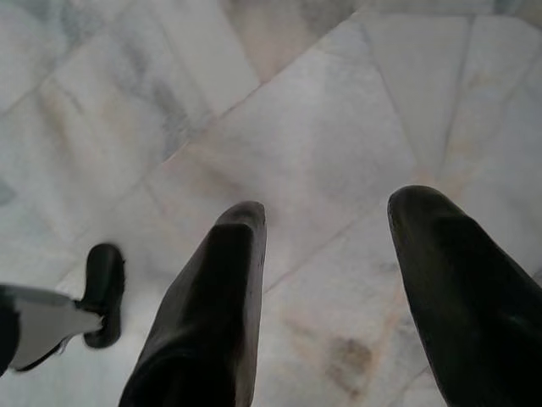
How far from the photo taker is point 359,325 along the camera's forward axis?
651mm

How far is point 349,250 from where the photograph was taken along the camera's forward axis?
2.143ft

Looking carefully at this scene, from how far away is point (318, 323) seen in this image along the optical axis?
2.131 feet

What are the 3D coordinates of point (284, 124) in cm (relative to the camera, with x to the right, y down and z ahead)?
(2.3, -14.3, 65.1)

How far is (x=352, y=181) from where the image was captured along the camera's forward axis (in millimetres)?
655

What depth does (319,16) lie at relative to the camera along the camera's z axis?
25.89 inches

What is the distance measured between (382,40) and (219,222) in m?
0.702

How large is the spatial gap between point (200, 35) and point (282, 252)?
0.440 m

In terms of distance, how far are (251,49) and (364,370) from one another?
649 millimetres

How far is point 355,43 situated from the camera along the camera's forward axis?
2.165 feet

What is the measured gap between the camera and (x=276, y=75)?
0.652 m

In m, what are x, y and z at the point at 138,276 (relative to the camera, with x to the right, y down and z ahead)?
(-0.251, 0.145, 0.638)

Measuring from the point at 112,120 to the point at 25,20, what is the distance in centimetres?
25.0

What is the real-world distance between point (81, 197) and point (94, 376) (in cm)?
33.3

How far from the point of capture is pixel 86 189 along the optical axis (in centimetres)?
64.0

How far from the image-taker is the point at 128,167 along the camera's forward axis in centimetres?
64.2

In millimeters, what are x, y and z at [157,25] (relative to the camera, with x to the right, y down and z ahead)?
(-220, -330, 647)

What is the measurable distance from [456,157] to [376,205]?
185 millimetres
